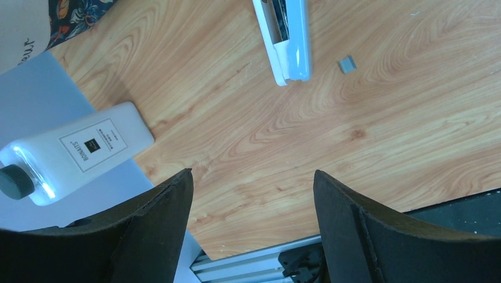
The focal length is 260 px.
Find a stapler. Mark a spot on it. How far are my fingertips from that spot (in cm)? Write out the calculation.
Where the fingertips would meet: pixel (252, 173), depth ≈ 14.9 cm
Stapler: pixel (282, 14), depth ≈ 24.4 cm
Forward = object depth - fingertip depth = 24.4 - 14.9 = 9.5 cm
Right of the fingertips ≈ 2.8 cm
Down from the fingertips ≈ -14.2 cm
Straight-line distance = √(forward² + right² + down²) = √(9.5² + 2.8² + (-14.2)²) = 17.3 cm
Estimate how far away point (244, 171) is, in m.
0.37
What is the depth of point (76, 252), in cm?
5.1
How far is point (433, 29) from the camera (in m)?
0.23
